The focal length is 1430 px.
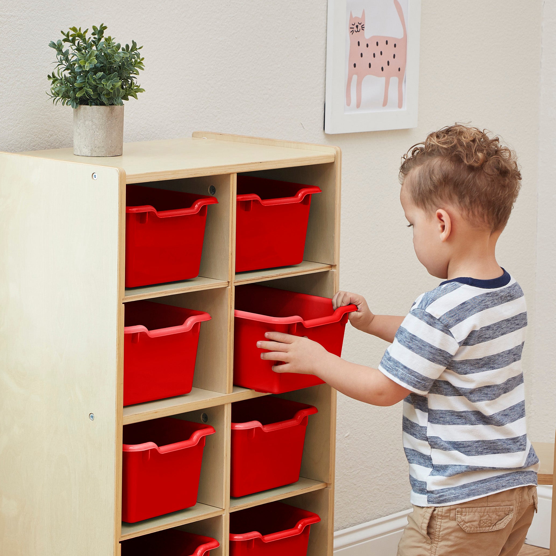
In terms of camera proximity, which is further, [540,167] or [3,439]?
[540,167]

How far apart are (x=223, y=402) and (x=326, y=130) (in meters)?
0.98

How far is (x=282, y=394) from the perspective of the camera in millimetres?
2796

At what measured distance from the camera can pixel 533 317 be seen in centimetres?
391

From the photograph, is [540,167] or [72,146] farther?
[540,167]

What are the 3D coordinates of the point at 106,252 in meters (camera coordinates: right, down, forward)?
(-0.28, -0.04, 2.31)

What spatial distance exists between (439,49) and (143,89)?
1.02 m

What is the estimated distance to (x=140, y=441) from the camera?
8.70 feet

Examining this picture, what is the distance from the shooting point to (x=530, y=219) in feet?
12.7

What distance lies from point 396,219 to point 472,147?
1.13m

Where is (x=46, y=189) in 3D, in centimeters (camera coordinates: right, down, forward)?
(-39, -15, 241)

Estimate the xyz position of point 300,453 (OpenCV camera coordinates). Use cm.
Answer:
(4, 33, 269)

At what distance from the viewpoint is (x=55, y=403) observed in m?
2.42

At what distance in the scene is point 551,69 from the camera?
3.83 meters

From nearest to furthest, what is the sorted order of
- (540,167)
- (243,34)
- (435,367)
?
1. (435,367)
2. (243,34)
3. (540,167)

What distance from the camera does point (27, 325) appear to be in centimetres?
246

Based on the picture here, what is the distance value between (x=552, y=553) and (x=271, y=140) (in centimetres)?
102

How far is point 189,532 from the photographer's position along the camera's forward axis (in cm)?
260

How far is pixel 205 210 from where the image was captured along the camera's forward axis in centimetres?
246

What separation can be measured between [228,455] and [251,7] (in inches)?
41.1

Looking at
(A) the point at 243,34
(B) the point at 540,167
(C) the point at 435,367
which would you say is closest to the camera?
(C) the point at 435,367

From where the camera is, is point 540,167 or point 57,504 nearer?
point 57,504

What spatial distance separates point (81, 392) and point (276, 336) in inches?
14.0
